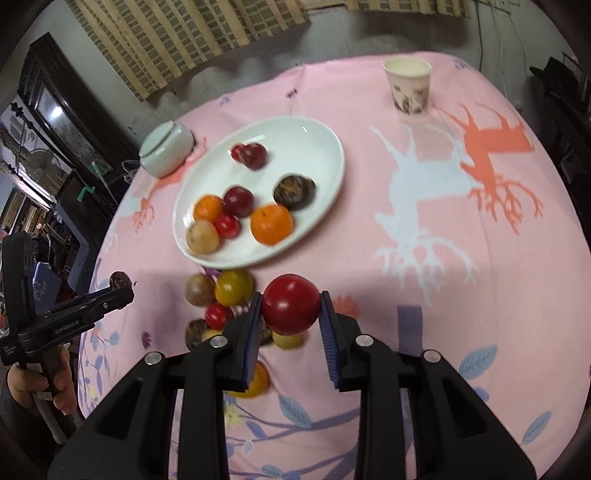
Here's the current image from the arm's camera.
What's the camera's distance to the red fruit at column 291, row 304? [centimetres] 10.6cm
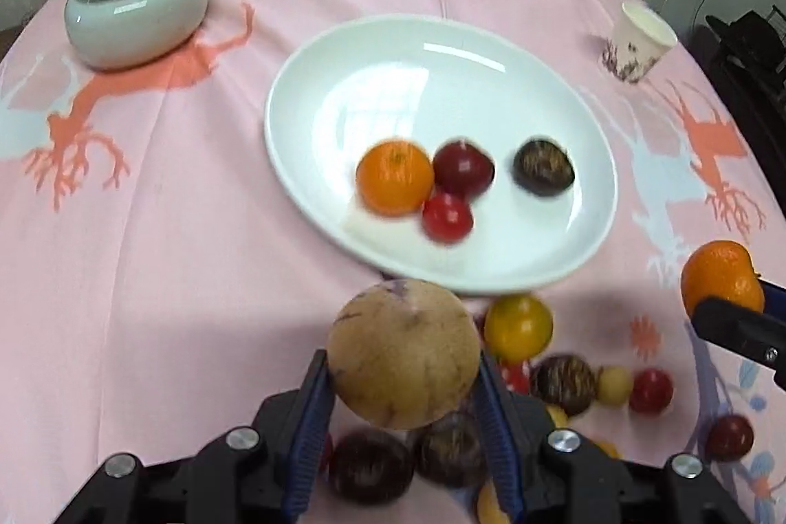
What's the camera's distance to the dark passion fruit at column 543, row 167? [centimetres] 27.6cm
